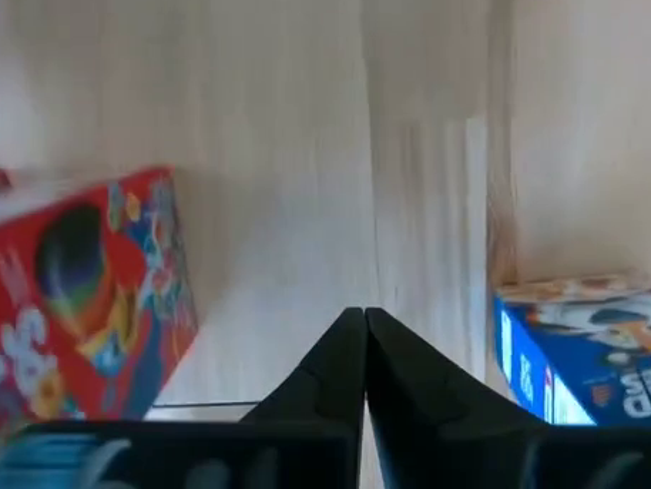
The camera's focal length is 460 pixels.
Distance from camera to the point at (543, 243): does it exceed 17 centimeters?
=> yes
which one is more distant the point at (86, 315) or the point at (284, 308)
=> the point at (284, 308)
Which is farther from the spot the photo was taken from, the point at (601, 76) or the point at (126, 190)?
=> the point at (601, 76)
Is the point at (506, 167) further away from the camera than the point at (261, 52)?
=> yes
The point at (126, 190) to the point at (86, 315), how far?
=> about 4.4 centimeters
